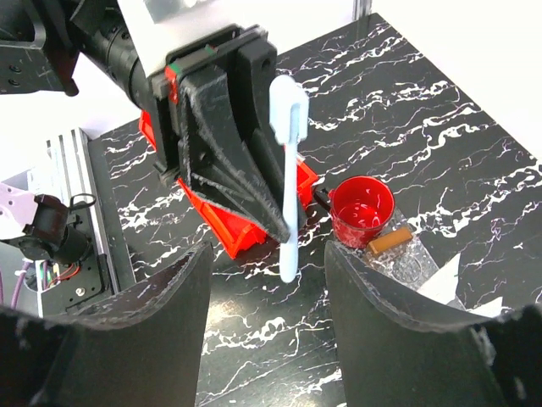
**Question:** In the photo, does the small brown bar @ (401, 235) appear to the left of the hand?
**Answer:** No.

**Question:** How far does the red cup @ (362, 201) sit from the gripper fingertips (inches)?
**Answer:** 16.4 in.

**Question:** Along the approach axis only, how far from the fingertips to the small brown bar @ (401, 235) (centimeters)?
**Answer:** 17.7 cm.

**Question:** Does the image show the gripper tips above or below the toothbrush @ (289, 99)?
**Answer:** Below.

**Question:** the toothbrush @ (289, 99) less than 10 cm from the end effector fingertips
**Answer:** Yes.

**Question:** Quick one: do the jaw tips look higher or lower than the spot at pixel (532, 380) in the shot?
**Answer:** Higher.

